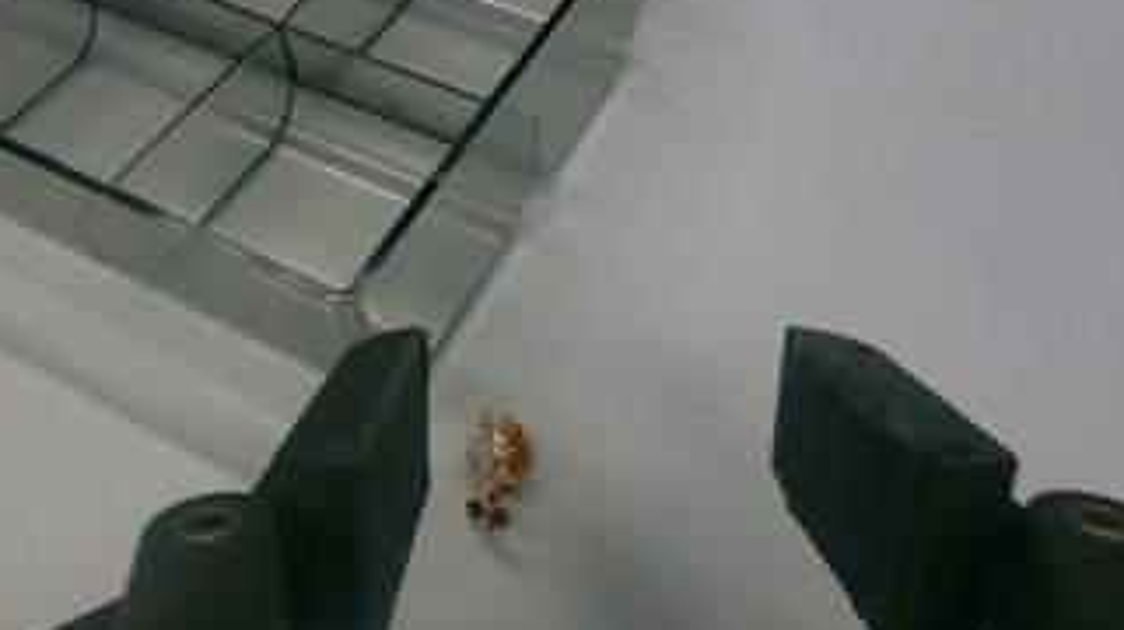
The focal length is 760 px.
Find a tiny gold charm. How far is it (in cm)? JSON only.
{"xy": [502, 453], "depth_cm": 13.5}
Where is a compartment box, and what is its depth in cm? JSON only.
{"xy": [260, 103], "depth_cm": 17.1}
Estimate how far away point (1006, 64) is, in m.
0.20
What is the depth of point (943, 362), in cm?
15.5
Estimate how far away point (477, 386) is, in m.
0.15
